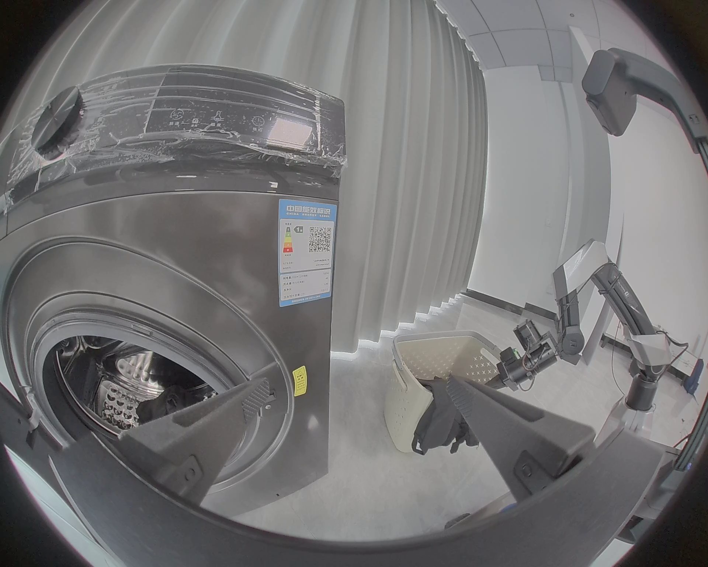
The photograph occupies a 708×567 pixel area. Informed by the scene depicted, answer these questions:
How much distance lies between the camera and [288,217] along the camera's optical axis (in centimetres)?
17.3

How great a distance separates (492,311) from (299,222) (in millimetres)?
2249

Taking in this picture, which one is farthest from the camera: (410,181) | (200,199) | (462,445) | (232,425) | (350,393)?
(410,181)

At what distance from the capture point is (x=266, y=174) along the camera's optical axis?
0.476ft

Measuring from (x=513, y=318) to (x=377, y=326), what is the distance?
1617 mm

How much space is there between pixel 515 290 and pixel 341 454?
2.264m

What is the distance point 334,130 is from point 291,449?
49.6cm

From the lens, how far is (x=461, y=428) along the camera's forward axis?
37.1 centimetres

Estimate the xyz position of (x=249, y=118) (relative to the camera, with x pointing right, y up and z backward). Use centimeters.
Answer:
(-8.6, 13.6, -11.5)

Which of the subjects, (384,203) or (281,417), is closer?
(281,417)

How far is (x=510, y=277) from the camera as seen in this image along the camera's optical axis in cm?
175.0

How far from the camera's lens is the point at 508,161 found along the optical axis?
4.805ft

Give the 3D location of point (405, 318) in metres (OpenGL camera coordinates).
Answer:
(0.364, -0.252, -1.312)

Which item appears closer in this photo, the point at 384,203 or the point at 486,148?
the point at 384,203

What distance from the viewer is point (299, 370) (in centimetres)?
23.8

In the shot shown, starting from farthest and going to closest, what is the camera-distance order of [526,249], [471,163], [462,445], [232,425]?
1. [526,249]
2. [471,163]
3. [462,445]
4. [232,425]

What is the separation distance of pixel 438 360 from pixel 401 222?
69.6 centimetres

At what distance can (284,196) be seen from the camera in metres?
0.163

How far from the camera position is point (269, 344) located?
0.202 metres

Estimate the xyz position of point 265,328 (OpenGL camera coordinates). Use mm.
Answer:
(-95, -49, -193)

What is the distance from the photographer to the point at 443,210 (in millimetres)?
1194

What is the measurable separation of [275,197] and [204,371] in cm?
19.4

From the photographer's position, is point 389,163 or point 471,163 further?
point 471,163
